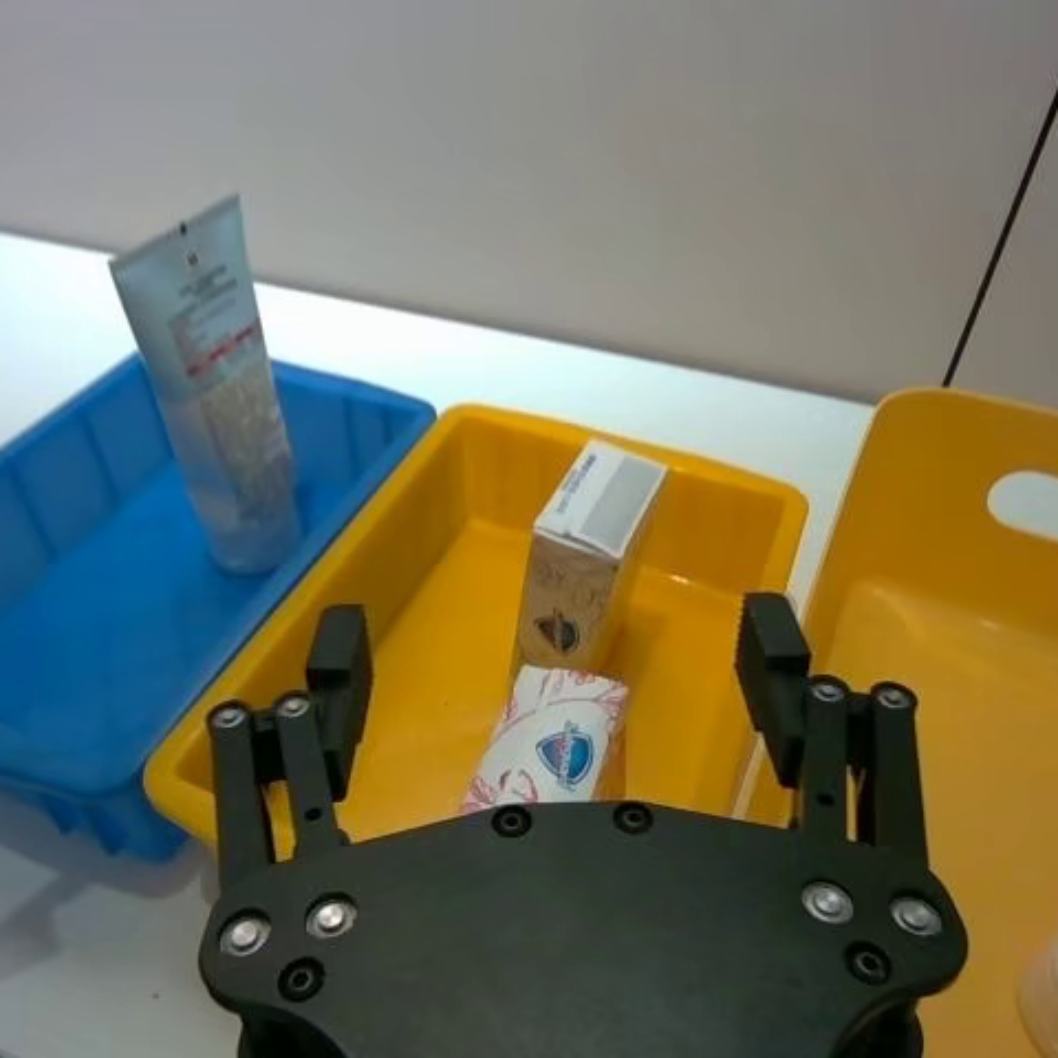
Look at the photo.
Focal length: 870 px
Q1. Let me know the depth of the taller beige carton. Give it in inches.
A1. 12.6 inches

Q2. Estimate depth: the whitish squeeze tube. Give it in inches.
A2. 13.8 inches

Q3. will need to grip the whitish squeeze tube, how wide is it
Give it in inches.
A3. 1.8 inches

